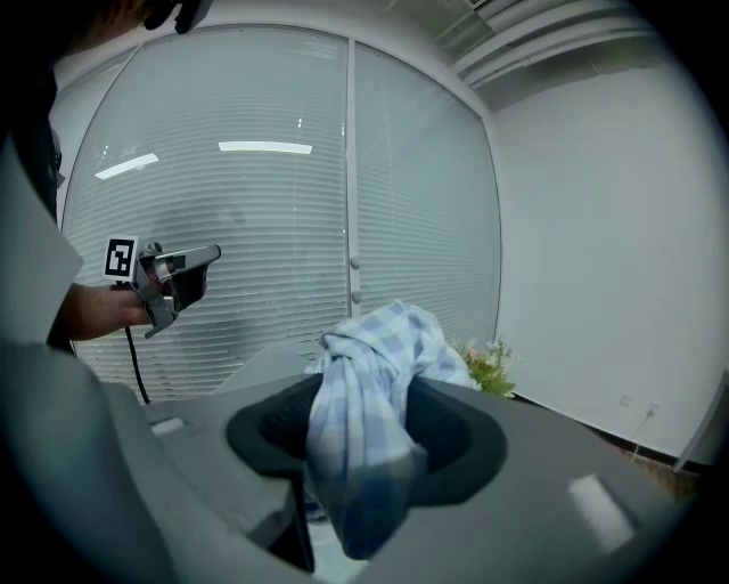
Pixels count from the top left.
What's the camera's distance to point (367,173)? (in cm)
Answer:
52.9 cm
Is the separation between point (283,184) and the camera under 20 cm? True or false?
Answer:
false
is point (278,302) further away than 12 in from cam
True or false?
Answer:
true
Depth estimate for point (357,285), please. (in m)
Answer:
0.553 m
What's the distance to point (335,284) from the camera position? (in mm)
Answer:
533 mm
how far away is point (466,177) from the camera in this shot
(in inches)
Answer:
31.4 in
